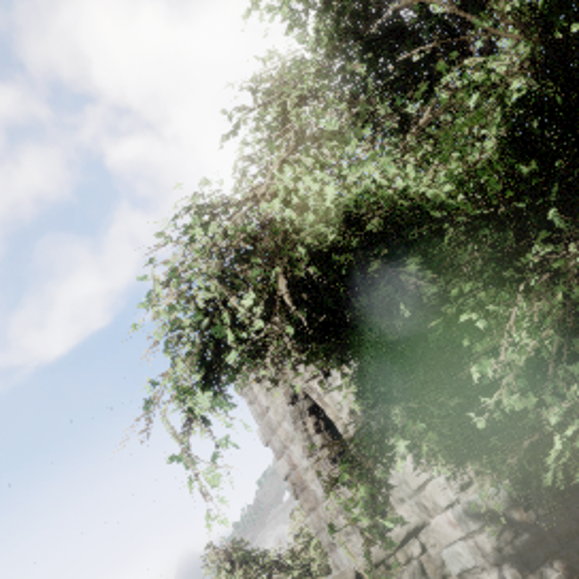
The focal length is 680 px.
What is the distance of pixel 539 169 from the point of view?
152 inches

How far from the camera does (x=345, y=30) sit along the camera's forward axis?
618cm

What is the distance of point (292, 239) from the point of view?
15.5ft

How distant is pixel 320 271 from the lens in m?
5.23

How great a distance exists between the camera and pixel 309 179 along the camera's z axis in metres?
3.84

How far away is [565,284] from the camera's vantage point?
12.2 ft

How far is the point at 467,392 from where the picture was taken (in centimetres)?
625

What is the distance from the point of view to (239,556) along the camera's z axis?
2011 centimetres

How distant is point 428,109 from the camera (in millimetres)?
5518
